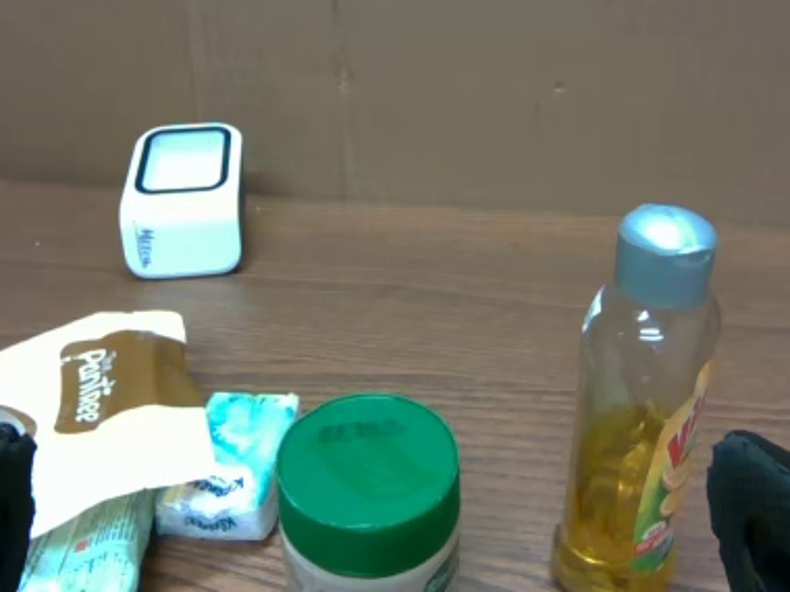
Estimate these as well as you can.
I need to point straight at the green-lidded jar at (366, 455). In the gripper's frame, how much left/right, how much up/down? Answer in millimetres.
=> left 8 mm, down 103 mm
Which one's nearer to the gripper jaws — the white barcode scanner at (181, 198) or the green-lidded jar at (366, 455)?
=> the green-lidded jar
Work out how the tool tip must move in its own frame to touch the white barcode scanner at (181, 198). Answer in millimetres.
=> left 159 mm, down 130 mm, forward 399 mm
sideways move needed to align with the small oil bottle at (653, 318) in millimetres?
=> right 87 mm
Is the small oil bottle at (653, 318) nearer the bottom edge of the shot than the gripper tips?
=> no
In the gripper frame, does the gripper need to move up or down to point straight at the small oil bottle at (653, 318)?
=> down
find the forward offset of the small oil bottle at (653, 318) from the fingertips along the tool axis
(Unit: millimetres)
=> 117 mm
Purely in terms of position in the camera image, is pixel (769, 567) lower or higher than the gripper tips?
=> lower
